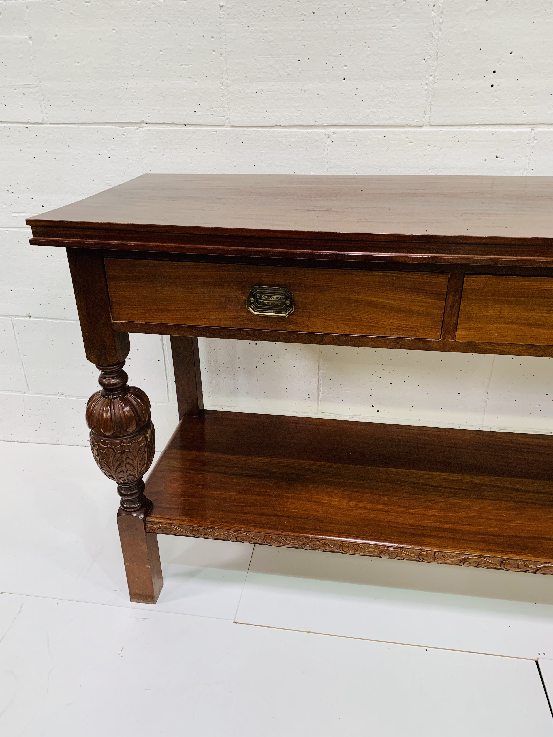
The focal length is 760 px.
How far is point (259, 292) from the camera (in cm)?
132.3
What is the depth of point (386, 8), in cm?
163.3
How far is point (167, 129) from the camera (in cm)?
183.0
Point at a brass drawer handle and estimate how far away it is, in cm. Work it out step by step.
Pixel: (270, 301)
Edges: (245, 300), (293, 304)
Apparent size = √((293 - 245)² + (304 - 300)²) = 48 px
True size ≈ 8.2 cm
Depth = focal length · true size / apparent size = 760 · 8.2 / 48 = 129.8 cm
